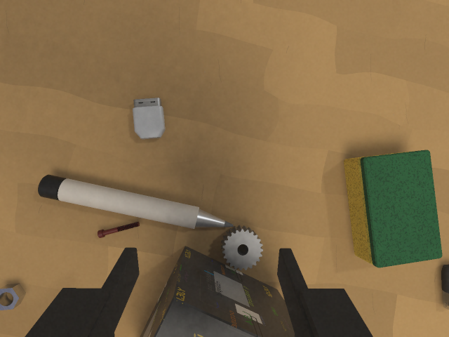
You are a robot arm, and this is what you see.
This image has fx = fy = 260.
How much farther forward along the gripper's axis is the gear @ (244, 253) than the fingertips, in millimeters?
71
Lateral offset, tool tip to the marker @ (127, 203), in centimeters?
left 6.5
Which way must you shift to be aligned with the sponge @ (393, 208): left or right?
right
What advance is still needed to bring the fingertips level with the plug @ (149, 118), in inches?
4.1
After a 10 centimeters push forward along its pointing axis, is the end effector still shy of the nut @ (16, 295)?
No.
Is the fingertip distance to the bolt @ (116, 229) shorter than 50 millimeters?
No.
